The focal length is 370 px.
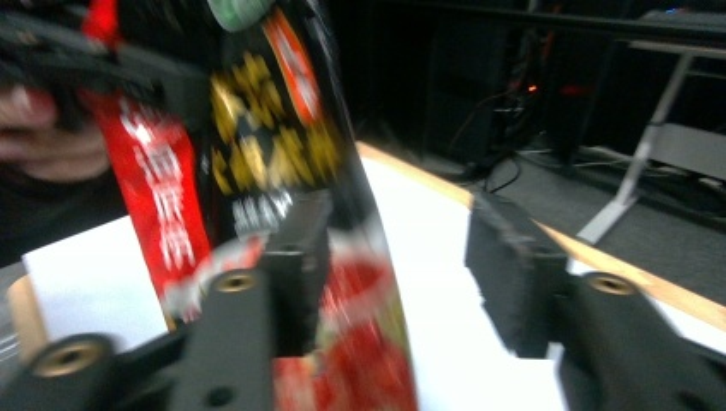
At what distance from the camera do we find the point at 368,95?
1630 mm

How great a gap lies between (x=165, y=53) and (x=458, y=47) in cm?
154.3

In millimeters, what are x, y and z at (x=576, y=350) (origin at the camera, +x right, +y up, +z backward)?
(37, -25, -64)

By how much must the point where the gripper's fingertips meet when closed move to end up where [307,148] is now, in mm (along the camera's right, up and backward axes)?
(-29, 27, -23)

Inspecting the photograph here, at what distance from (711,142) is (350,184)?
1707mm

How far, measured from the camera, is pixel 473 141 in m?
1.69

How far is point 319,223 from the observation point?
3.33 inches

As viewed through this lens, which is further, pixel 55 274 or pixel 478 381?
pixel 55 274

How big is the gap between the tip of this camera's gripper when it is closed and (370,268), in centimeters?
2.8

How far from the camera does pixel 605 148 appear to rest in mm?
1840

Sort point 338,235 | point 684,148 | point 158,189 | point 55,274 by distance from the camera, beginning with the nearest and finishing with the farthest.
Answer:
1. point 338,235
2. point 158,189
3. point 55,274
4. point 684,148

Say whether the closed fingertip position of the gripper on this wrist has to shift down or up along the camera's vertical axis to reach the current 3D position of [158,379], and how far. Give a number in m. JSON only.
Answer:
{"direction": "down", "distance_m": 0.022}

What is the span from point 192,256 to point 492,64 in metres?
1.57

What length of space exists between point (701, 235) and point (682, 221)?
3.46 inches

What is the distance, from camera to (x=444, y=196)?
0.59 m

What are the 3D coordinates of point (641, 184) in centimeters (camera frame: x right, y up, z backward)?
(125.2, 9.4, -165.8)

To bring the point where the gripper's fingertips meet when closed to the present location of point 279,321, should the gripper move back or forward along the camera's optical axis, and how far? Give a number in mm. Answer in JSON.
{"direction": "back", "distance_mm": 38}

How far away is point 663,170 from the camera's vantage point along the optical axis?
1.74m

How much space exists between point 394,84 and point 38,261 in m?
1.43

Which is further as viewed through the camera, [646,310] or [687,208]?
[687,208]

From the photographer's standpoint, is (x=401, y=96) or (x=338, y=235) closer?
(x=338, y=235)

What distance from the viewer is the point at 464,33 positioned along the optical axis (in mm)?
1466

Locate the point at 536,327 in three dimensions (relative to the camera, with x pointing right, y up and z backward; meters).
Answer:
(0.036, -0.025, -0.076)

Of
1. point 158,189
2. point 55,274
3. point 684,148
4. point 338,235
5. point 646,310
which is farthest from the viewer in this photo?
point 684,148

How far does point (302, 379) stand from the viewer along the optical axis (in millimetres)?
137

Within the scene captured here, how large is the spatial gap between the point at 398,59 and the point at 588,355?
1643 mm

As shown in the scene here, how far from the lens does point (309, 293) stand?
7.4 cm
